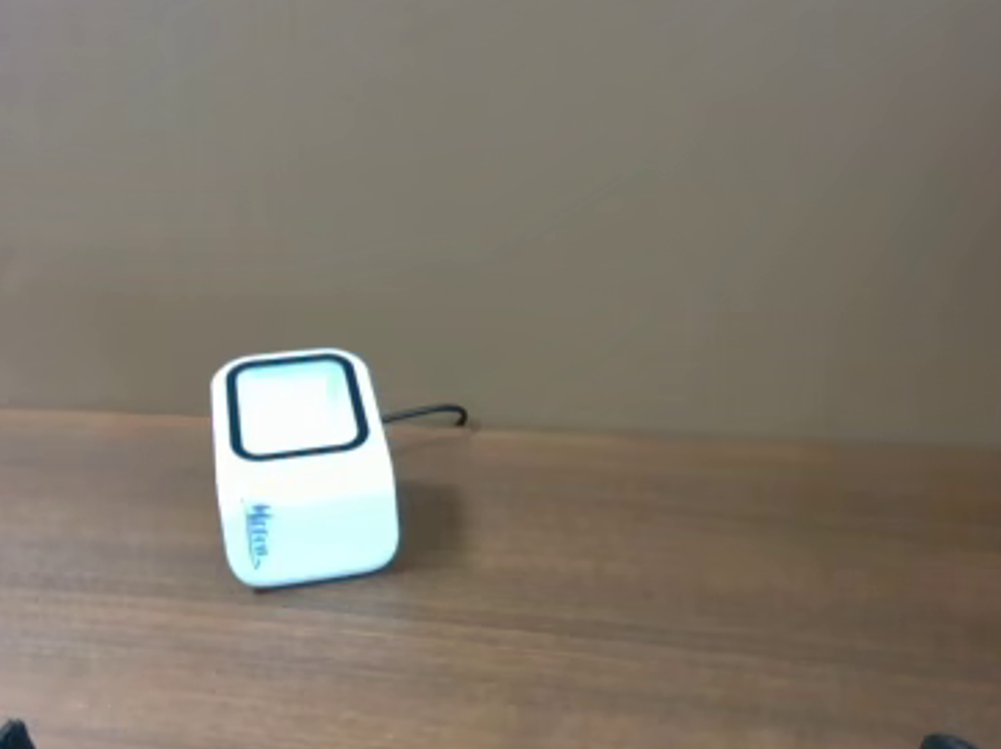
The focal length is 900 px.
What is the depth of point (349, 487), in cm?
46.6
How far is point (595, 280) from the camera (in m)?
0.60
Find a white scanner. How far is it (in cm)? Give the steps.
Pixel: (305, 473)
Edge pixels: (217, 478), (387, 453)
Span in pixels = sqrt((387 - 217)^2 + (478 - 453)^2) = 172 px
Actual span: about 8.8 cm
Distance from the camera = focal length * actual span / span in pixels = 900 * 8.8 / 172 = 46.0 cm
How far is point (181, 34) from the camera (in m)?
0.57
